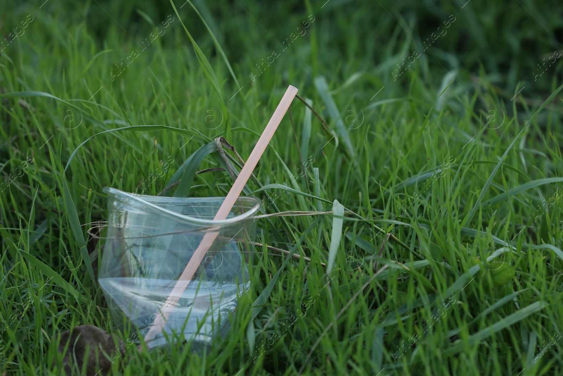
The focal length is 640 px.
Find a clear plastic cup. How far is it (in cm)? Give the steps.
Position in the image: (165, 257)
Edges: (100, 260), (246, 263)
Apparent span = sqrt((246 - 100)^2 + (263 - 260)^2) = 146 px
Physical span ≈ 8.9 cm
Distance = focal length * physical span / apparent span = 640 * 8.9 / 146 = 39.0 cm
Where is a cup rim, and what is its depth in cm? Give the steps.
Position in the image: (188, 217)
Edges: (103, 191), (253, 216)
Apparent span = sqrt((253 - 103)^2 + (216 - 191)^2) = 152 px
Physical span ≈ 9.2 cm
Distance = focal length * physical span / apparent span = 640 * 9.2 / 152 = 38.7 cm
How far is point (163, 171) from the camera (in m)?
0.484
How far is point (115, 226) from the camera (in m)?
0.392
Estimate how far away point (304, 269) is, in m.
0.415
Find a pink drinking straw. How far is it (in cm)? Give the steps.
Position in the image: (223, 214)
Edges: (139, 346), (295, 87)
Apparent span = sqrt((295 - 139)^2 + (346 - 87)^2) = 302 px
Physical span ≈ 18.9 cm
Distance = focal length * physical span / apparent span = 640 * 18.9 / 302 = 40.1 cm
